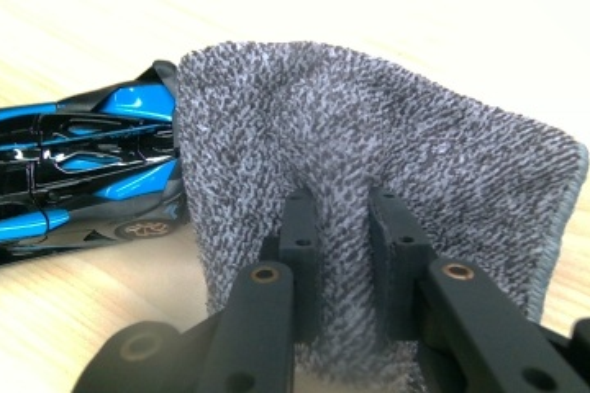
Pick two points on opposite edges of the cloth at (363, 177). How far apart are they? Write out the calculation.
Physical size ≈ 8.3 cm
Opposite edges: (304, 361), (399, 67)
Apparent size = √((399 - 304)² + (361 - 67)²) = 309 px
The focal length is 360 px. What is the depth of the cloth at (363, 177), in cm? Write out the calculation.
Depth = focal length · physical size / apparent size = 360 · 8.3 / 309 = 9.7 cm
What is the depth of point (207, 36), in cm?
20.0
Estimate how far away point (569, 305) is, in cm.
14.6
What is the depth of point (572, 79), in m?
0.194
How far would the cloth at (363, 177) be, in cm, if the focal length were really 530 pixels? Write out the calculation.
Depth = focal length · physical size / apparent size = 530 · 8.3 / 309 = 14.2 cm
